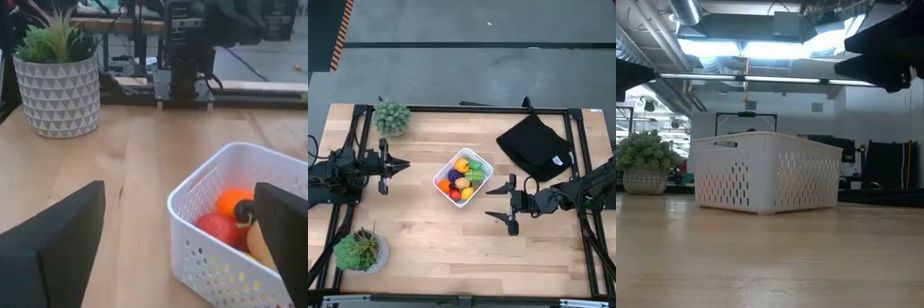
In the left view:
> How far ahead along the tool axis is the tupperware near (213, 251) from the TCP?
About 6.7 centimeters
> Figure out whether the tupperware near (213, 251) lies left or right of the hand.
Right
